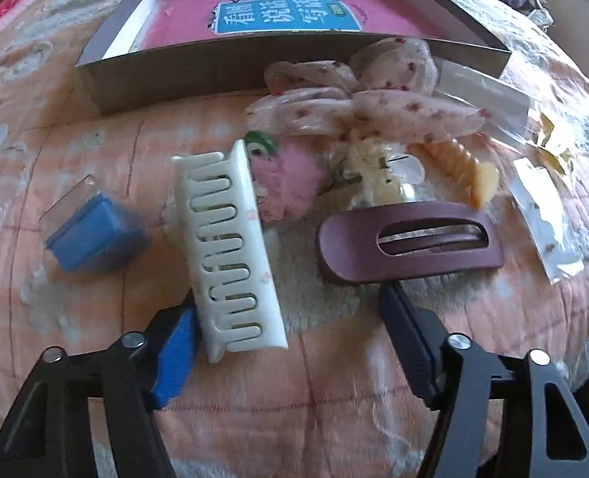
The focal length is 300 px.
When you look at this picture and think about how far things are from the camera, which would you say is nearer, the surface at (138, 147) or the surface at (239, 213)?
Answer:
the surface at (239, 213)
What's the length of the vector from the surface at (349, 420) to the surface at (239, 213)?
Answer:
92 mm
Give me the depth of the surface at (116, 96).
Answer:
141 mm
